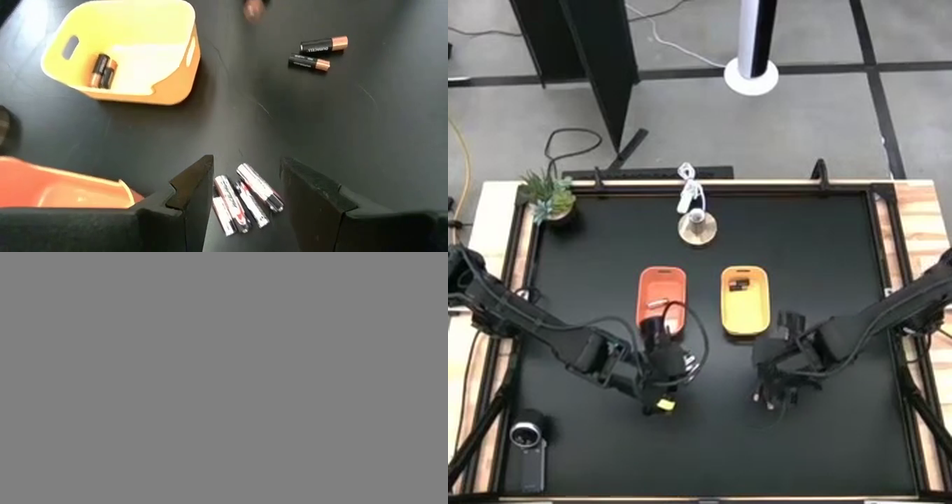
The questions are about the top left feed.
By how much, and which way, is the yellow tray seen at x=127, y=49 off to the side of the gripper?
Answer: left 0.148 metres
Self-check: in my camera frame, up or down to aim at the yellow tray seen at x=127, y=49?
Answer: up
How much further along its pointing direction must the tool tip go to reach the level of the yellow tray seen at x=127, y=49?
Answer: approximately 0.232 metres
